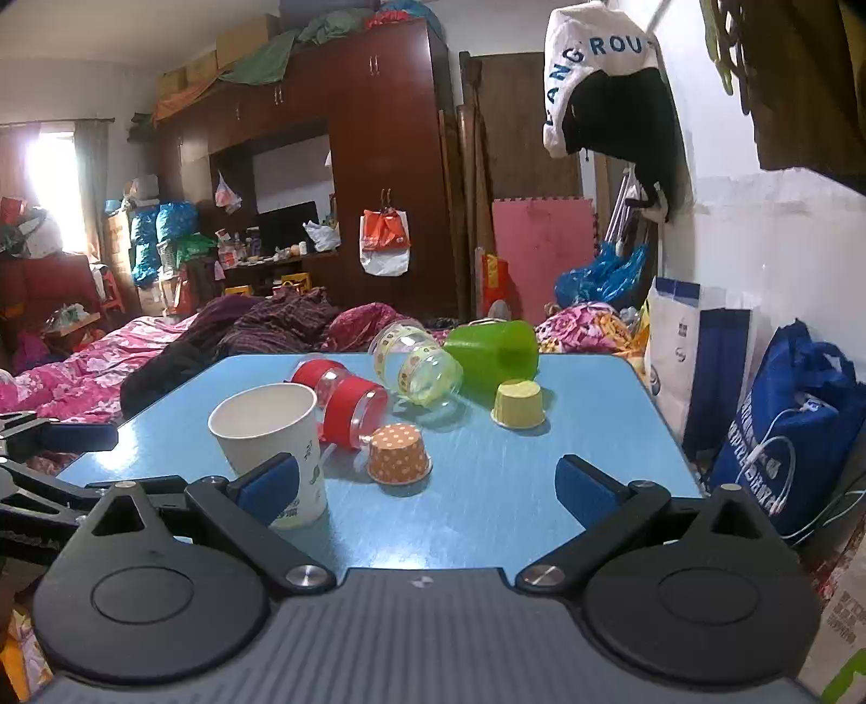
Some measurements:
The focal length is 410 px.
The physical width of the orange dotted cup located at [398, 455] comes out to 4.1 centimeters.
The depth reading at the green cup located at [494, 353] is 36.6 centimeters.
